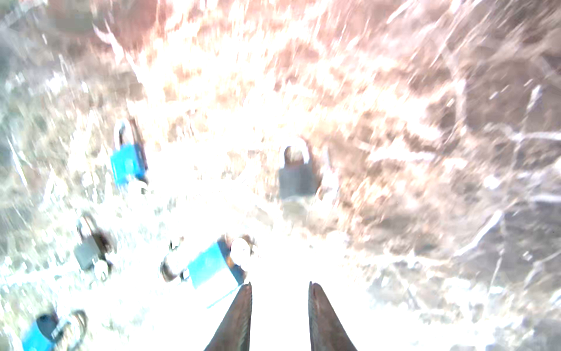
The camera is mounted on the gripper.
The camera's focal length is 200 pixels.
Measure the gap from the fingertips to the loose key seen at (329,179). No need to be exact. 0.11 meters.
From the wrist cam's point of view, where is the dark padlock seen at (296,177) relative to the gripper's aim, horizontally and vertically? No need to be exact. Right: 0.02 meters / up: 0.01 meters.
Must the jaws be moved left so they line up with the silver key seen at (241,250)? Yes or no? Yes.
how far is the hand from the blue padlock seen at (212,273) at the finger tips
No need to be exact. 0.10 meters.
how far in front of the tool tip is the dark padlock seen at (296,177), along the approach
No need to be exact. 0.09 meters.
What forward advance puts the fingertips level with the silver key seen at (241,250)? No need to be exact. 0.07 meters.
